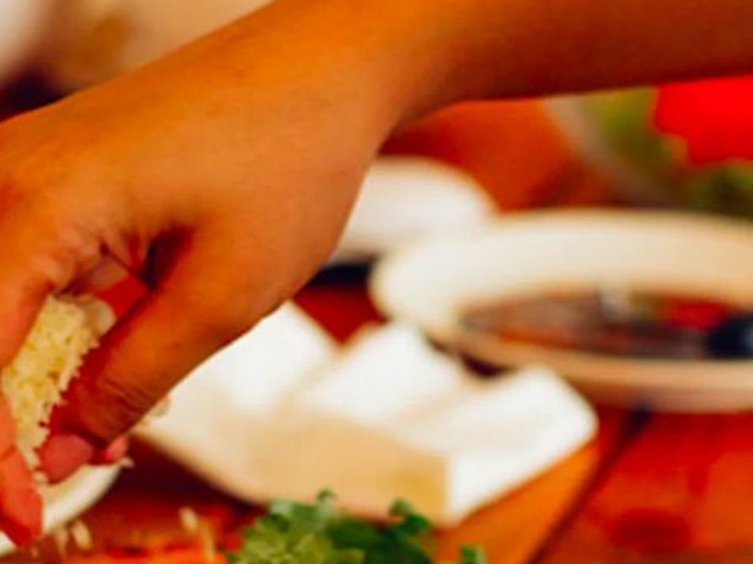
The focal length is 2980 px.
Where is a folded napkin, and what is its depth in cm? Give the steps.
Pixel: (365, 421)
Endpoints: (151, 418), (591, 434)
Apparent size = √((591 - 151)² + (434 - 418)²) = 440 px
Actual size ≈ 15.5 cm
Distance = focal length · actual size / apparent size = 2980 · 15.5 / 440 = 105.0 cm
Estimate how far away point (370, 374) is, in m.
1.078
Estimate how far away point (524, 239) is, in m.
1.348
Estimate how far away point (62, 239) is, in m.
0.628
